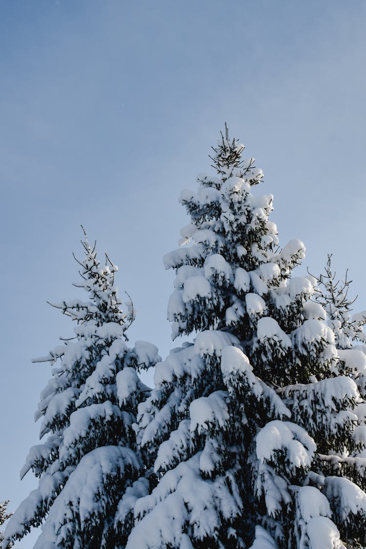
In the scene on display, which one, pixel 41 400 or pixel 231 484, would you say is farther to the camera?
pixel 41 400

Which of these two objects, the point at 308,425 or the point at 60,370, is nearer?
the point at 308,425

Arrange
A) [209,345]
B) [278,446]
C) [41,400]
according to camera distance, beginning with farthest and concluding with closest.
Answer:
[41,400]
[209,345]
[278,446]

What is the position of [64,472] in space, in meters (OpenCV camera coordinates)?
(-3.16, 5.27, 10.87)

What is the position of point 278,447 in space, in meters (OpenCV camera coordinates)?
(1.51, 2.71, 6.40)

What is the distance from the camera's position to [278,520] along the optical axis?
678 cm

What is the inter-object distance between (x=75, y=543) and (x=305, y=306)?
7.42m

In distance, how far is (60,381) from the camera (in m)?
13.0

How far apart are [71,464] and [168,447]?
177 inches

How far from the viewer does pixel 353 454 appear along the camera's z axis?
379 inches

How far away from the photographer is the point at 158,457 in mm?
7902

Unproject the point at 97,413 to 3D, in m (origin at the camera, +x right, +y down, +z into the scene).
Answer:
(-2.22, 3.60, 10.55)

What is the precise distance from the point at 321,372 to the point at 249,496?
2.77 metres

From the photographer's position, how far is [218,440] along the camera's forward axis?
24.7 ft

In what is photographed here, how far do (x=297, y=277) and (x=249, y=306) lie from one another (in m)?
1.21

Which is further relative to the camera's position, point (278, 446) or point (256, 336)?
point (256, 336)

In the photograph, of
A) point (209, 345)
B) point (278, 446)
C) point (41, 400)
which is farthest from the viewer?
point (41, 400)

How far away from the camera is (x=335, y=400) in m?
7.08

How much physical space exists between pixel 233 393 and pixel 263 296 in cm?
229

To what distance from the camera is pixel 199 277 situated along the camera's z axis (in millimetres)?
8523

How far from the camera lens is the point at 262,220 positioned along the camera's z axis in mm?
9547

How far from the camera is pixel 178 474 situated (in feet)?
24.0

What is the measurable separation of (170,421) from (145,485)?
8.95 feet
